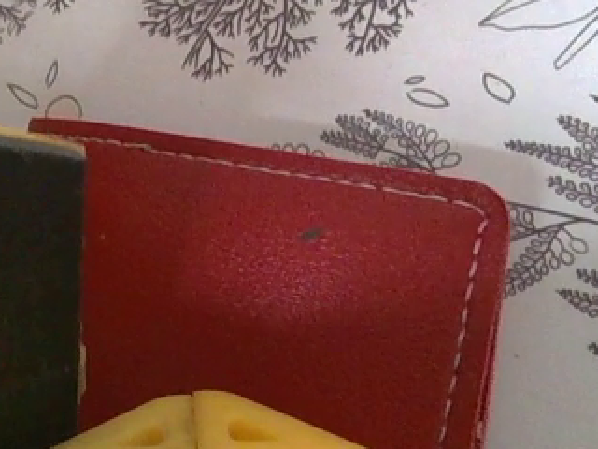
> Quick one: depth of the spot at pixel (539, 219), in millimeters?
The z-distance from the camera to the spot at pixel (539, 219) is 106 millimetres.
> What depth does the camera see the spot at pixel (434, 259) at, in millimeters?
The distance from the camera to the spot at pixel (434, 259) comes out to 97 millimetres.
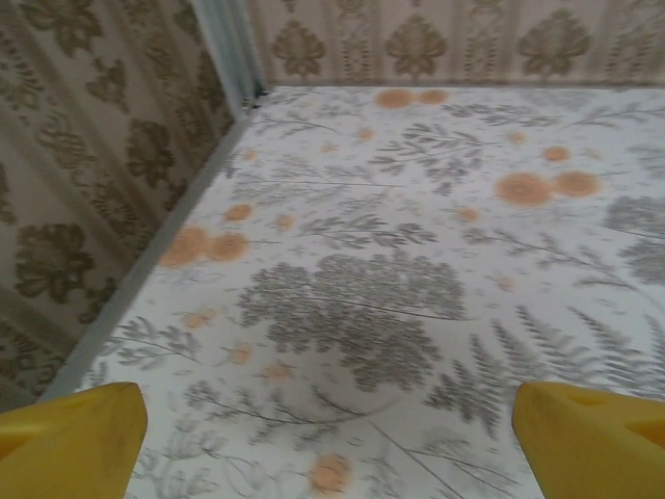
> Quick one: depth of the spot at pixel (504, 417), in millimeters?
The z-distance from the camera to the spot at pixel (504, 417) is 217 millimetres.
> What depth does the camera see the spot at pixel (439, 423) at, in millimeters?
The distance from the camera to the spot at pixel (439, 423) comes out to 220 millimetres.
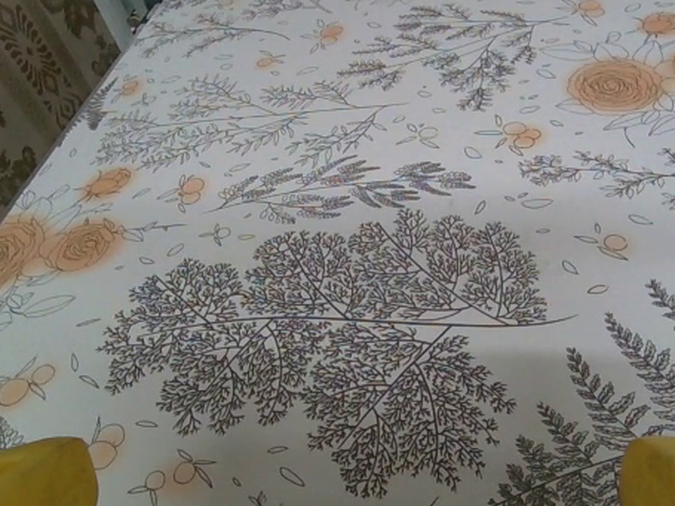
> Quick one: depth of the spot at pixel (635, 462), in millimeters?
The z-distance from the camera to the spot at pixel (635, 462) is 91 millimetres.
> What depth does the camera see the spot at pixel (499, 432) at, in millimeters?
The distance from the camera to the spot at pixel (499, 432) comes out to 162 millimetres.
